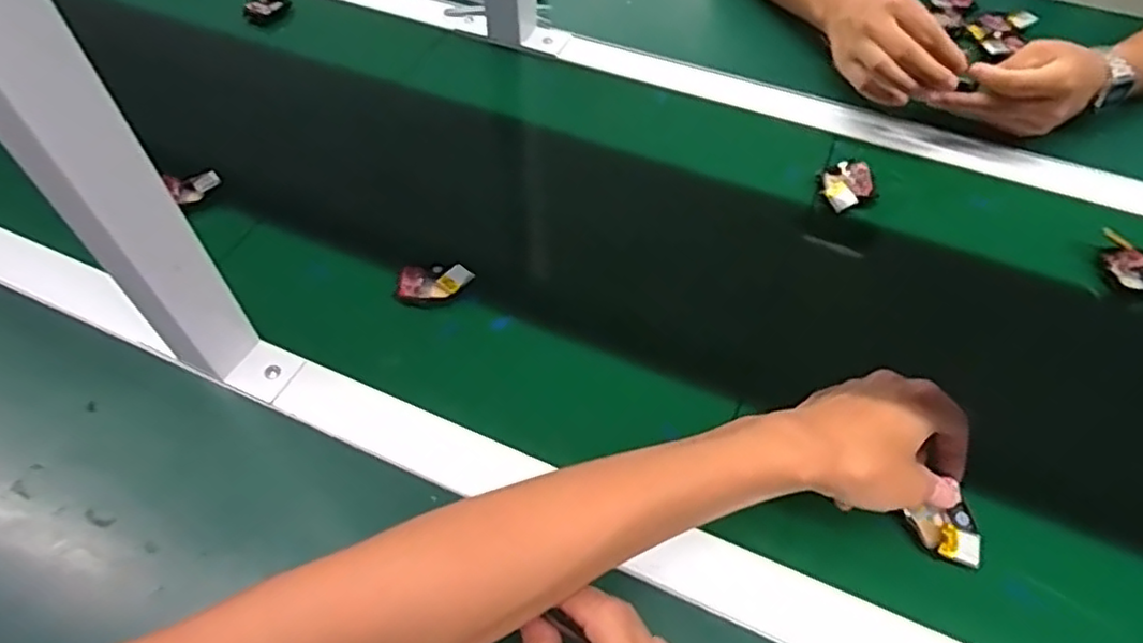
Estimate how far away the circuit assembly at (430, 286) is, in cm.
53.0
